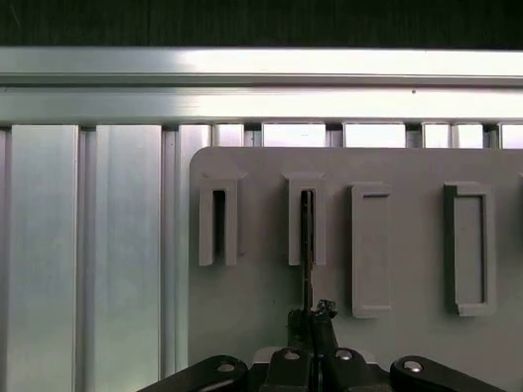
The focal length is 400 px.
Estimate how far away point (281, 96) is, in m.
0.192
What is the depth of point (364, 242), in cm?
17.4
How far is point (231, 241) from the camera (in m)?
0.158
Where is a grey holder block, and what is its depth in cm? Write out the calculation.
Location: (468, 200)
Endpoints: (469, 182), (471, 315)
Apparent span = sqrt((471 - 469)^2 + (315 - 182)^2) = 133 px
Physical span ≈ 5.9 cm
Depth = focal length * physical span / apparent span = 400 * 5.9 / 133 = 17.7 cm
